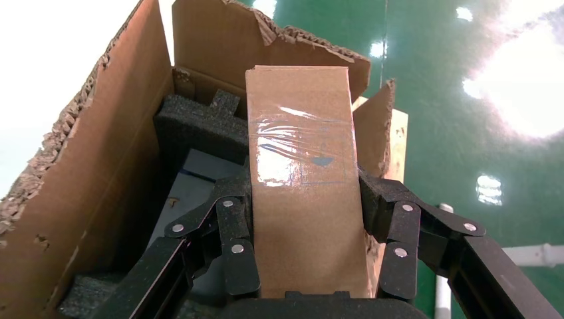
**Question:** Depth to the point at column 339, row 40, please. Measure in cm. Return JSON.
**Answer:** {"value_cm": 150.4}

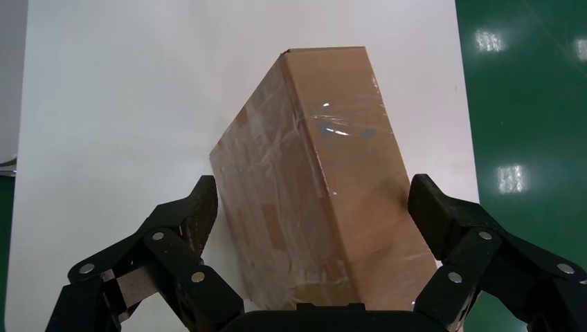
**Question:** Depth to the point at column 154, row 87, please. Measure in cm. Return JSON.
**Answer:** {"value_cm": 35.3}

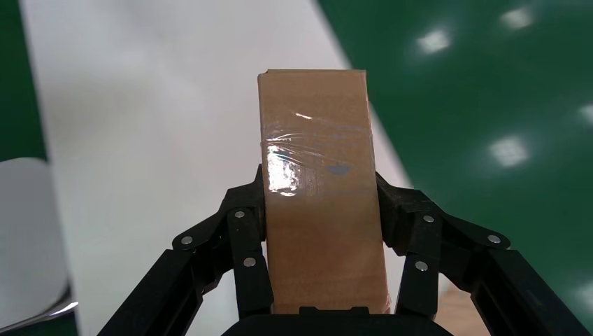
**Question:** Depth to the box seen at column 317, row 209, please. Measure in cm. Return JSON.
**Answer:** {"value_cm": 13.9}

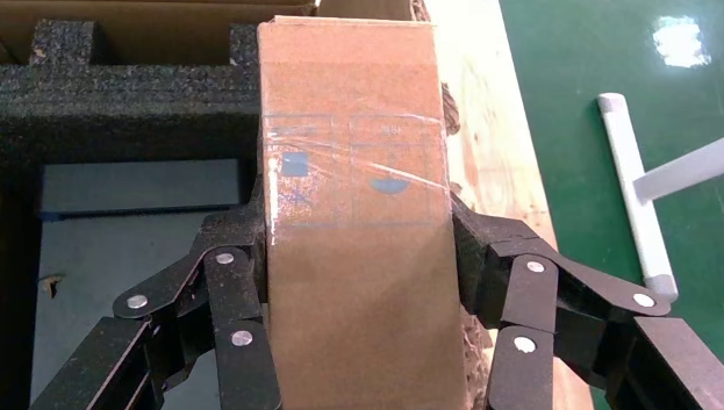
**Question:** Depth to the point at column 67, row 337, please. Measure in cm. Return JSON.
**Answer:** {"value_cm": 36.3}

